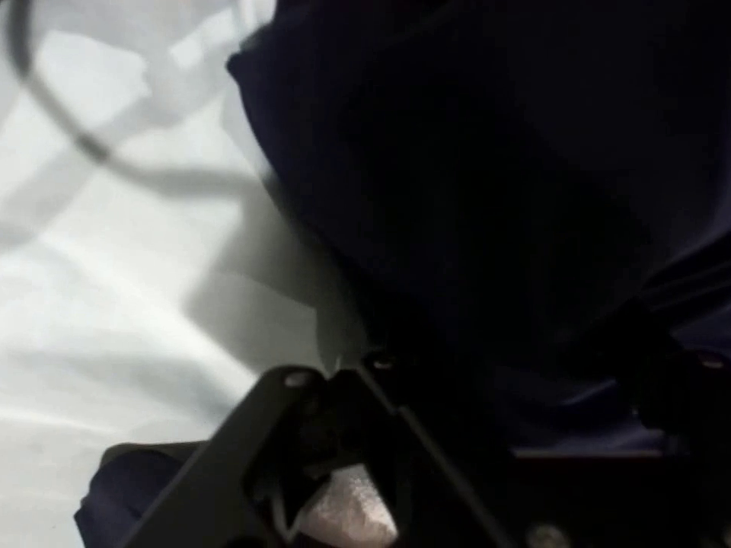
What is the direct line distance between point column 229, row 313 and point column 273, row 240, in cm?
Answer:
~2.7 centimeters
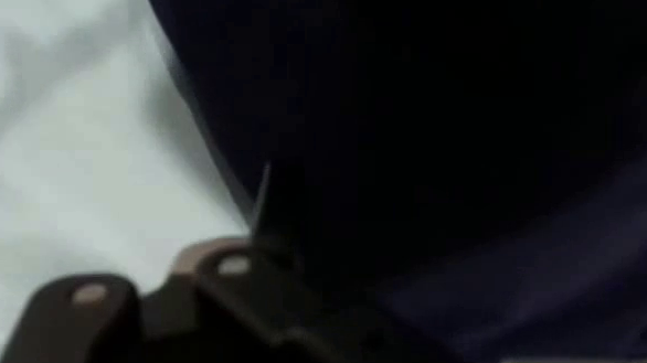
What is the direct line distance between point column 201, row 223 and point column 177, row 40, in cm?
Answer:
~6.3 centimeters
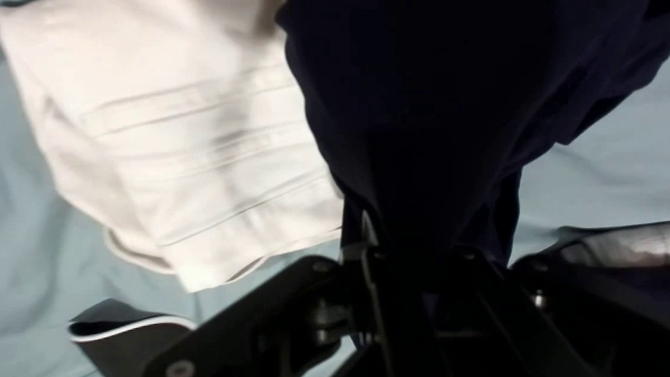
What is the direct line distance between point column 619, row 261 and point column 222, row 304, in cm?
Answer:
~33.1 centimeters
